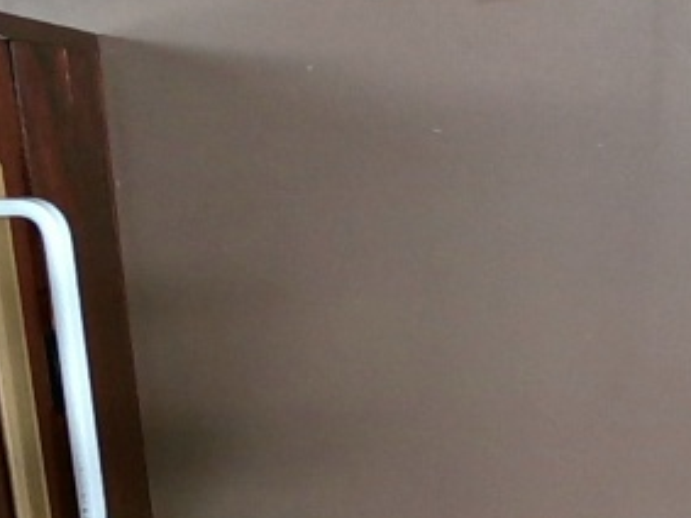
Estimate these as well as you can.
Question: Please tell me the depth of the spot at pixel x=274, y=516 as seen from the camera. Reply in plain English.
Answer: From the lens, the spot at pixel x=274, y=516 is about 61 cm away.

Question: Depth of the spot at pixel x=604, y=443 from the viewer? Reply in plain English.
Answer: The distance from the camera to the spot at pixel x=604, y=443 comes out to 57 cm.

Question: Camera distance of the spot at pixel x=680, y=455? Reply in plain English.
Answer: From the look of it, the spot at pixel x=680, y=455 is 57 cm from the camera.

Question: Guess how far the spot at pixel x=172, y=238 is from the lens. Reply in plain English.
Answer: Along the camera's viewing axis, the spot at pixel x=172, y=238 is 58 cm out.

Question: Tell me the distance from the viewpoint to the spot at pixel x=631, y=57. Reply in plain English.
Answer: From the viewpoint of this photo, the spot at pixel x=631, y=57 is 53 cm away.

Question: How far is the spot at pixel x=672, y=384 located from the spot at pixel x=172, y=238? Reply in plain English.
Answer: The direct distance between the spot at pixel x=672, y=384 and the spot at pixel x=172, y=238 works out to 32 cm.

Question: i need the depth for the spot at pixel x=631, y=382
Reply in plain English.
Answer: The distance from the camera to the spot at pixel x=631, y=382 is 57 cm.

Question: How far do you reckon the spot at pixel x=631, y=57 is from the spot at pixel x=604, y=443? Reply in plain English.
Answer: From the spot at pixel x=631, y=57 to the spot at pixel x=604, y=443 it is 23 cm.

